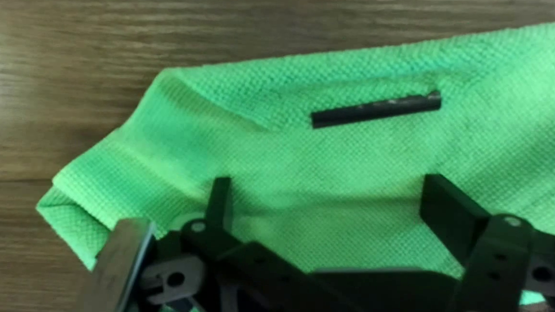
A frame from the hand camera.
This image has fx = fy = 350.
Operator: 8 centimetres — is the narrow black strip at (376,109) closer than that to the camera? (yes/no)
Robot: No
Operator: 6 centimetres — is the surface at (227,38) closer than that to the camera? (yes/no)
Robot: No
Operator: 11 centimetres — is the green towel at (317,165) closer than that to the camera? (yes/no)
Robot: No
